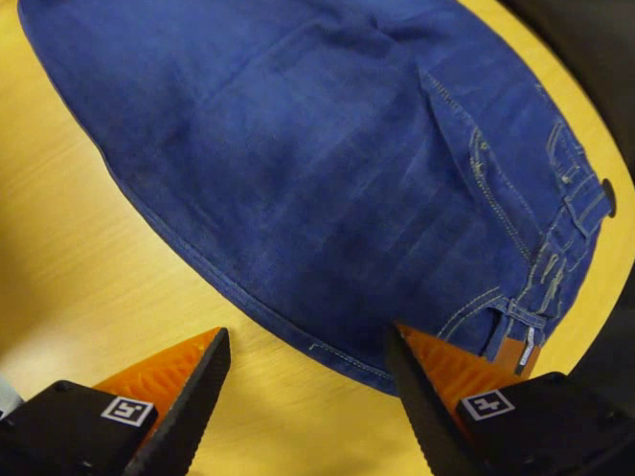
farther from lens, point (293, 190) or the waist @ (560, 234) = the waist @ (560, 234)
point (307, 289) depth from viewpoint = 5.9 in
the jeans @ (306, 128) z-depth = 6.2 in
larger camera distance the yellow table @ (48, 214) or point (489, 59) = point (489, 59)
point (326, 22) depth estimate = 6.4 in
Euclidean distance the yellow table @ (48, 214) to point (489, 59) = 14.7 in
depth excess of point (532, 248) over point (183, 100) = 1.5 in
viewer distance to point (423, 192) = 6.5 in
